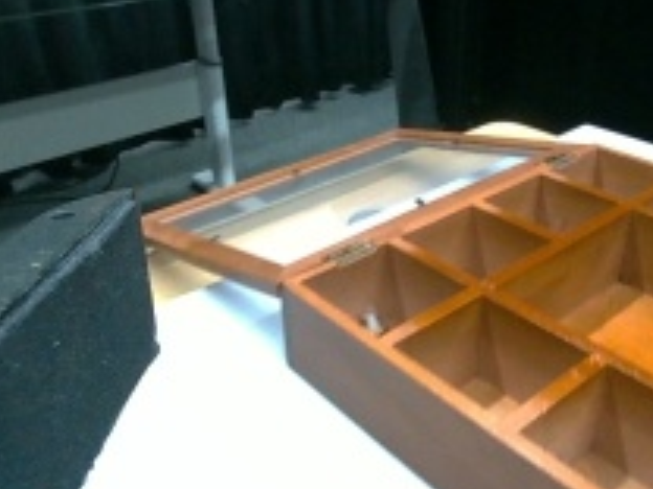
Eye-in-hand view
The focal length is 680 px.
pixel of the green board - not in frame
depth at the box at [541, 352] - 284 mm
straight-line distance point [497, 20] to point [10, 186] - 1595 mm
